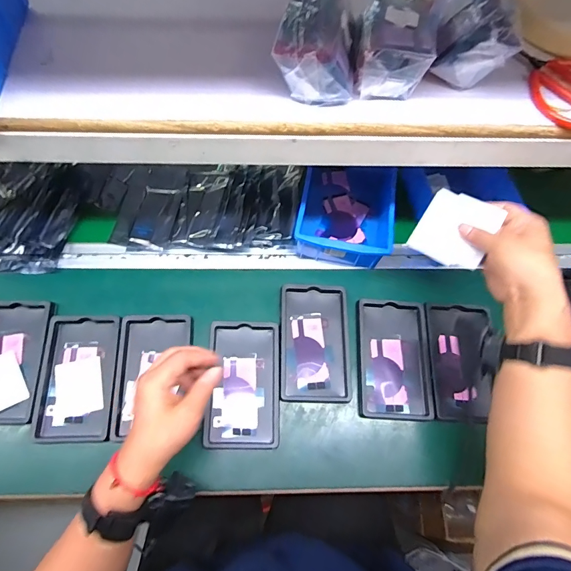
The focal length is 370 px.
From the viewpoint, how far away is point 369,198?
611mm

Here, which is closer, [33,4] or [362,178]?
[33,4]

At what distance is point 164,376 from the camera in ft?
1.135

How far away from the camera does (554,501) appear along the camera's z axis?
0.341 metres

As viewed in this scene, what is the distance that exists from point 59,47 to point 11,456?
18.15 inches

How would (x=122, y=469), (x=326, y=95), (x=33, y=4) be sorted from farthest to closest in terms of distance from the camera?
1. (x=33, y=4)
2. (x=326, y=95)
3. (x=122, y=469)

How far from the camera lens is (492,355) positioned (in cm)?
38.9

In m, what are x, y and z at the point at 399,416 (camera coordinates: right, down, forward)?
(0.147, 0.171, 0.485)

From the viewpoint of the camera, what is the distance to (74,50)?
395 millimetres

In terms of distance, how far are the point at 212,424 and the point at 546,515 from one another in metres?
0.346

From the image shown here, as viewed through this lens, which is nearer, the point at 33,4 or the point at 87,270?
the point at 33,4

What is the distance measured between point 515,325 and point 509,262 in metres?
0.066

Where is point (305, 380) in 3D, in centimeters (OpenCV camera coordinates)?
(2.5, 12.5, 49.1)

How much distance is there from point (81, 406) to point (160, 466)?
188 mm

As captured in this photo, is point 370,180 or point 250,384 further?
point 370,180

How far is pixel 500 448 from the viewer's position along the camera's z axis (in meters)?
0.386

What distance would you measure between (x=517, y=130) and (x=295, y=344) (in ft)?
1.119

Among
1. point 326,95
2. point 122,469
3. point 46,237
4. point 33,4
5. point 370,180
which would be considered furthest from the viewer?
point 370,180

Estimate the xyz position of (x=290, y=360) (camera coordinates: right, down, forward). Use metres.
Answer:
(0.006, 0.101, 0.499)

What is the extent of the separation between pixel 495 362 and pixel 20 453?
548mm

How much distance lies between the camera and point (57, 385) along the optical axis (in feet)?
1.524

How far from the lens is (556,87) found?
0.405 m

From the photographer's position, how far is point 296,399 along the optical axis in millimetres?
483
